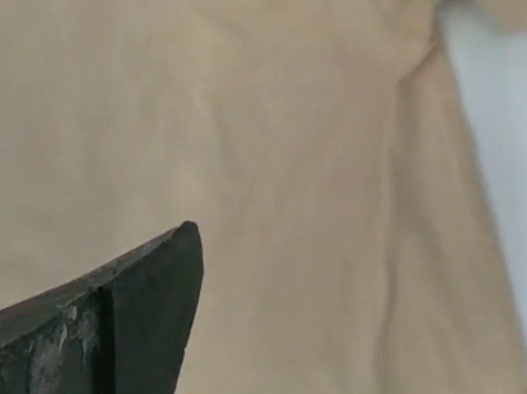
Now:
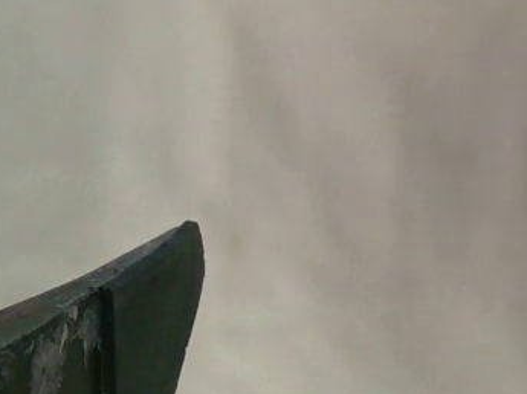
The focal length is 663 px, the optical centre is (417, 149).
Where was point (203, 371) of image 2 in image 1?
out of view
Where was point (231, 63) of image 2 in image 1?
[203, 218]
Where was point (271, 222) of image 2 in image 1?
[238, 333]
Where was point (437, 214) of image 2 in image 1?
[361, 310]
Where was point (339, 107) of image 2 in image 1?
[286, 242]
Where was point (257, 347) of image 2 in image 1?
out of view
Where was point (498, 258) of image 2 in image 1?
[407, 336]
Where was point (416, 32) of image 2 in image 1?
[337, 185]
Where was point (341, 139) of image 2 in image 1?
[288, 265]
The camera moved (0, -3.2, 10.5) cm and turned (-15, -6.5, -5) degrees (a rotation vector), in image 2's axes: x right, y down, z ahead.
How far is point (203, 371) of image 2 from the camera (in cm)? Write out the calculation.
Match in image 1: out of view, so can't triangulate
Depth by eye ≈ 26.5 cm
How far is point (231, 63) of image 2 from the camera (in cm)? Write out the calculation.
Match in image 1: (203, 218)
Lens distortion: small
Corrected for the turn = (203, 218) rotated by (15, 6.5, 5) degrees = (284, 28)
Disparity in x = 284 − 231 = 53 px
Pixels from centre = 284 − 417 = -133 px
Depth = (focal length × move right − pixels from centre × move ahead) / disparity = (663 × 0 − (-133) × 10.5) / 53 = (0 − (-1396.5)) / 53 = 1396.5 / 53 = 26.3 cm
